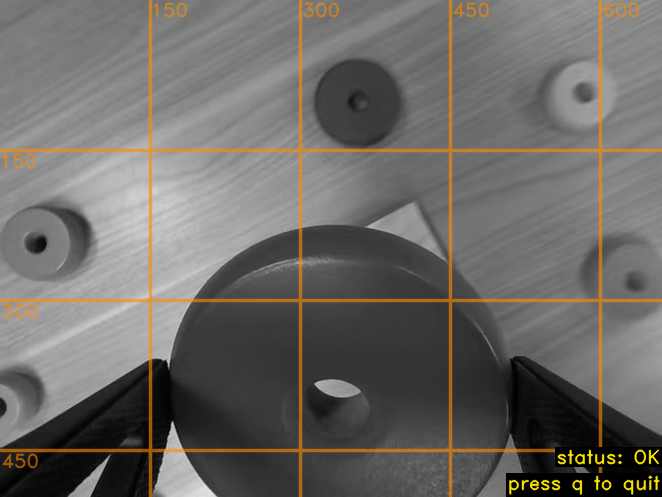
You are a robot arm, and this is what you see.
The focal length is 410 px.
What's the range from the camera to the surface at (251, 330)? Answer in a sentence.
The estimated depth of the surface at (251, 330) from the camera is 8.2cm.

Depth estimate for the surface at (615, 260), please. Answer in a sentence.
From where the picture was taken, the surface at (615, 260) is about 30.6cm away.

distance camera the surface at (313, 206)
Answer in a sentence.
The surface at (313, 206) has a depth from the camera of 32.4cm.

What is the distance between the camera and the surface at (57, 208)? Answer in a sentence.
The estimated depth of the surface at (57, 208) from the camera is 32.1cm.

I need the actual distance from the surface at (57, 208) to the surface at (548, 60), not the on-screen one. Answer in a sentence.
distance from the surface at (57, 208) to the surface at (548, 60) is roughly 41.4cm

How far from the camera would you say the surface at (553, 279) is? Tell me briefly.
The surface at (553, 279) is at a depth of 32.6cm.

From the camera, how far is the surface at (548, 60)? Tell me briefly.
From the lens, the surface at (548, 60) is about 32.6cm away.

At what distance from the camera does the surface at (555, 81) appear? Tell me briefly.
The depth at the surface at (555, 81) is 30.7cm.

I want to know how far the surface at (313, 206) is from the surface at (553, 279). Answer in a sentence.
The real-world distance between the surface at (313, 206) and the surface at (553, 279) is approximately 20.3cm.

